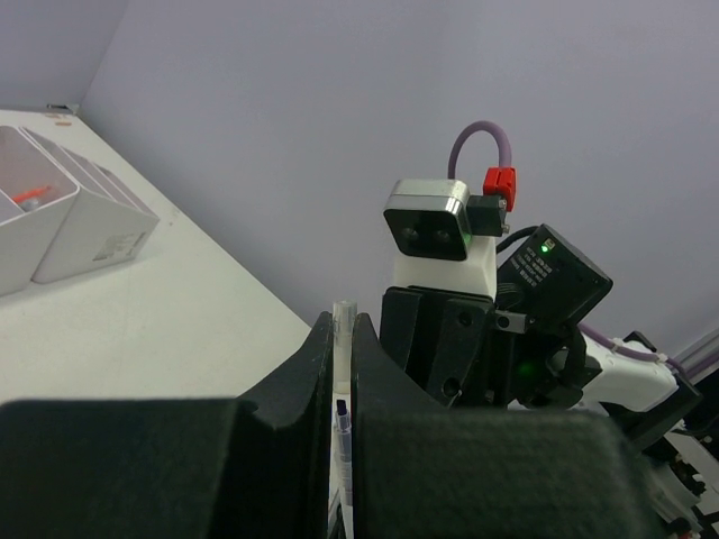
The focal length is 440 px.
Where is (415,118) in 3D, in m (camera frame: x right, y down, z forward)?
(0.074, -0.235, 0.665)

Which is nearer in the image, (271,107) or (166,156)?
(271,107)

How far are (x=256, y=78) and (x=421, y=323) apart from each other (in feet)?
2.040

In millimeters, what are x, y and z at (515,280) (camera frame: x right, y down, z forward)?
(98, 5, 289)

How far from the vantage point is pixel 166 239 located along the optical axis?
660mm

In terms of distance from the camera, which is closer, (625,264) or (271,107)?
(625,264)

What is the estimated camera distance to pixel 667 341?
2.161 feet

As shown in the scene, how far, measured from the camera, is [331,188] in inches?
28.48

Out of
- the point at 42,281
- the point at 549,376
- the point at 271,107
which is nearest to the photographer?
the point at 549,376

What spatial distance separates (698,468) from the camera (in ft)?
2.150

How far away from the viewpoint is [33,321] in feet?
1.397

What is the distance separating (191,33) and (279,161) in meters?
0.253

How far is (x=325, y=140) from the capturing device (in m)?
0.707

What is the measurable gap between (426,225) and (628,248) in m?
0.546

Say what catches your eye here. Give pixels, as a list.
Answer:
- thin clear tube (343, 318)

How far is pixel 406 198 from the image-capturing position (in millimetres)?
227

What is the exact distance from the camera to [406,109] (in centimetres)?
66.5

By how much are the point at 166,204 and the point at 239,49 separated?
0.280 metres
